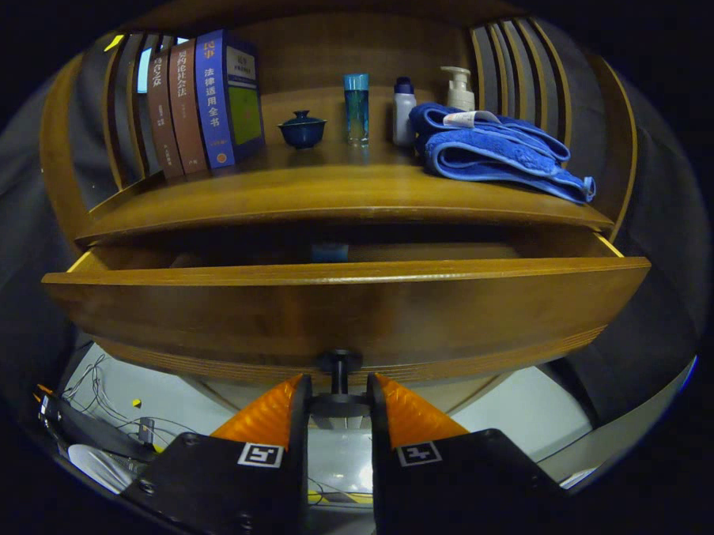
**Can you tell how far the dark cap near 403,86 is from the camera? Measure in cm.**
27.9 cm.

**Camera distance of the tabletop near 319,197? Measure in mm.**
155 mm.

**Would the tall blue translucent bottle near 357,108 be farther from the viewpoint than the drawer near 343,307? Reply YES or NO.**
YES.

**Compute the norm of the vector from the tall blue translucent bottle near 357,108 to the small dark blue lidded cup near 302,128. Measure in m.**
0.088 m.

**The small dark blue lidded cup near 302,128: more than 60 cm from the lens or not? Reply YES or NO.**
NO.

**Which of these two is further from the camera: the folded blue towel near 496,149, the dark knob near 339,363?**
The folded blue towel.

